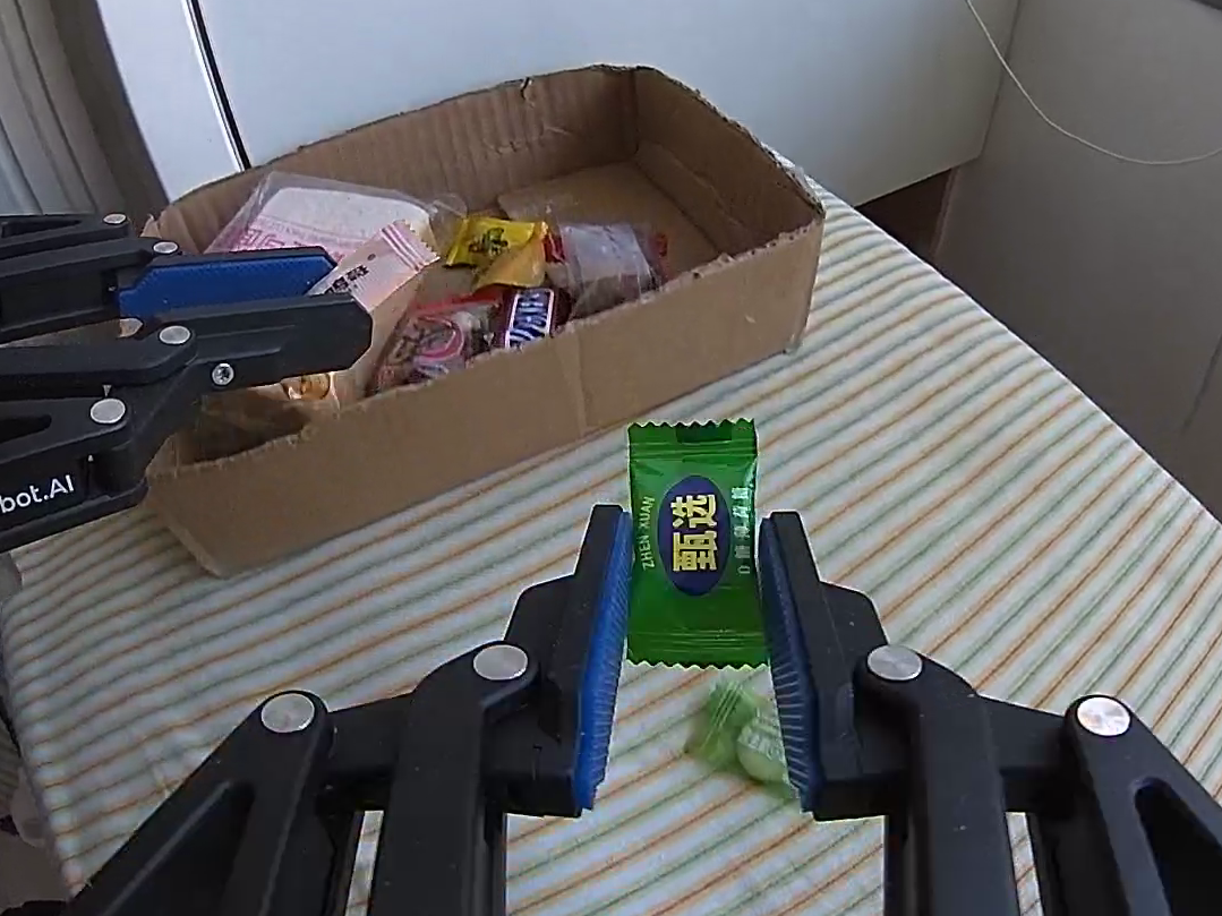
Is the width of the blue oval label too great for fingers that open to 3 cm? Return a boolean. False
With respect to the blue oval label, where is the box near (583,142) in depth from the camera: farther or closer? Farther
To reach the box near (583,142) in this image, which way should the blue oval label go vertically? Up
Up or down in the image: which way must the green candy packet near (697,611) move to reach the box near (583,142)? Up
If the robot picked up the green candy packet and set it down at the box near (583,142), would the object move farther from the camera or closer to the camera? Farther
